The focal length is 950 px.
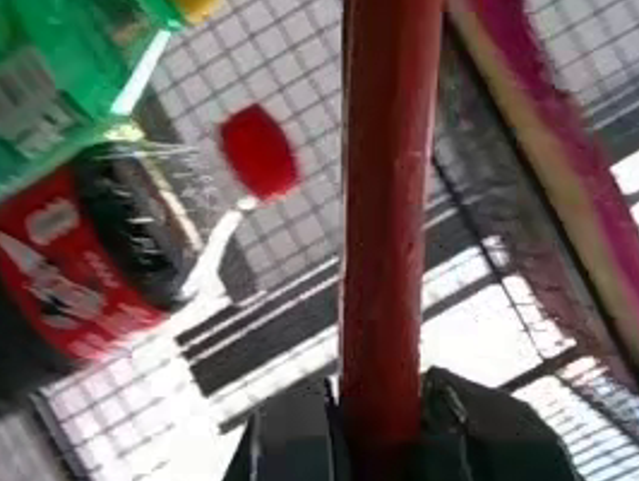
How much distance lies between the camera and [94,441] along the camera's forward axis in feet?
1.413

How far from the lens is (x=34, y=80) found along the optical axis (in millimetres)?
327

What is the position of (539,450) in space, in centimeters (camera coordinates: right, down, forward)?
(1.9, 1.8, 8.0)

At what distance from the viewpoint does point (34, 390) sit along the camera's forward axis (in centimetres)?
31.2

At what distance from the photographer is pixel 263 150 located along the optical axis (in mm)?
307

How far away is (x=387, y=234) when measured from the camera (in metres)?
0.082

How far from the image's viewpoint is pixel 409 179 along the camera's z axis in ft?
0.268

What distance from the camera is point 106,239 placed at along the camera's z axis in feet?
0.953

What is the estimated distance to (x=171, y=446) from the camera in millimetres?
471

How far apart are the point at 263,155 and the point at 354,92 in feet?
0.747

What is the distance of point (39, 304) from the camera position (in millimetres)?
294

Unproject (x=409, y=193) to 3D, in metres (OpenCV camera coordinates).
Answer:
(0.008, -0.004, 0.082)

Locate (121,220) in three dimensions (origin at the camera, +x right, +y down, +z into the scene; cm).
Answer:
(-6.0, -0.6, 29.0)
